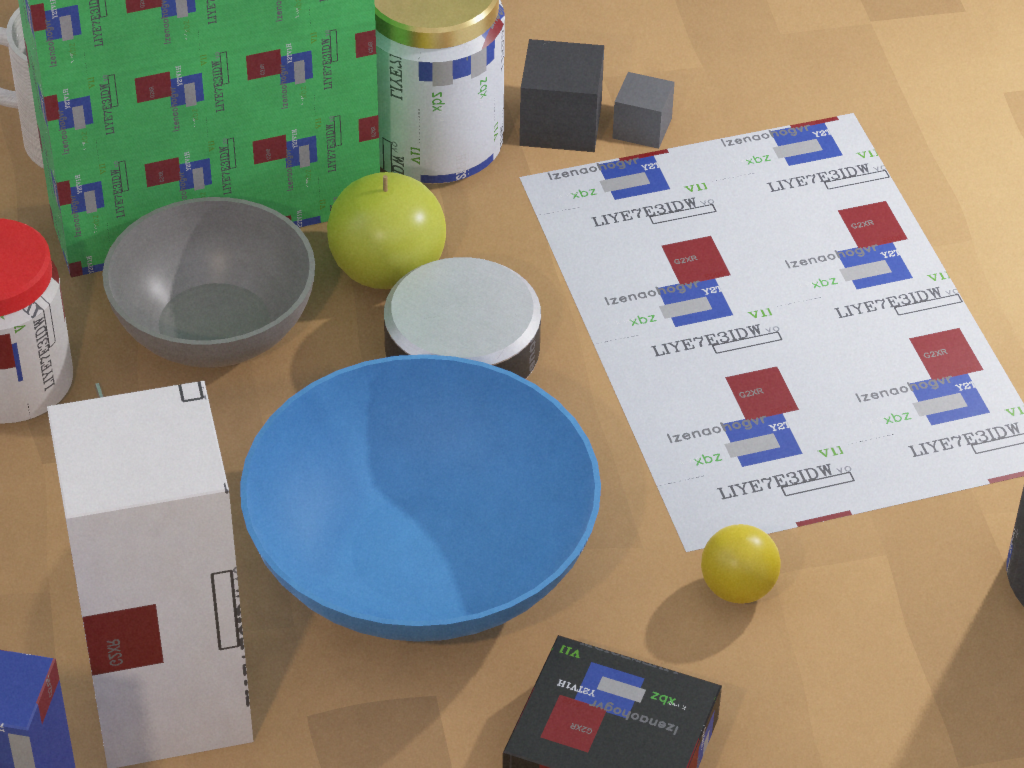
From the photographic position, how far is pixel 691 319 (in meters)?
1.49

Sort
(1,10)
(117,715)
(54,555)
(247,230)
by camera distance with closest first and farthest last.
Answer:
(117,715)
(54,555)
(247,230)
(1,10)

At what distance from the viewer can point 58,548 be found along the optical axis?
1.37 m

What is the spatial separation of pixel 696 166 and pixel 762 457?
0.23 metres

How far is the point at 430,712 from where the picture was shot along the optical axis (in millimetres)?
1303

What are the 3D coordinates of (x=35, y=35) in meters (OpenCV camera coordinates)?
(-0.245, -0.180, 1.380)

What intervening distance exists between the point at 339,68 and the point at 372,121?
46mm

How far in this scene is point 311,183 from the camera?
1515mm

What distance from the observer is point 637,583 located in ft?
4.46

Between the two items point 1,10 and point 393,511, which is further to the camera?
point 1,10

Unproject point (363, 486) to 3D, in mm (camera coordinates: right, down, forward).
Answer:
(-77, 53, 1393)

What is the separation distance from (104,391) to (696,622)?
349mm

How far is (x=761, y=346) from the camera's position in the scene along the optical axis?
4.844ft

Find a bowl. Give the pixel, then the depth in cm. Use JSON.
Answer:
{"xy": [209, 280], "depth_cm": 149.8}

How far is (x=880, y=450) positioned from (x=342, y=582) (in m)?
0.30

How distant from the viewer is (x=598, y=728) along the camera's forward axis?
1263mm

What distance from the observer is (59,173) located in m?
1.45

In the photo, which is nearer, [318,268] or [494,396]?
[494,396]
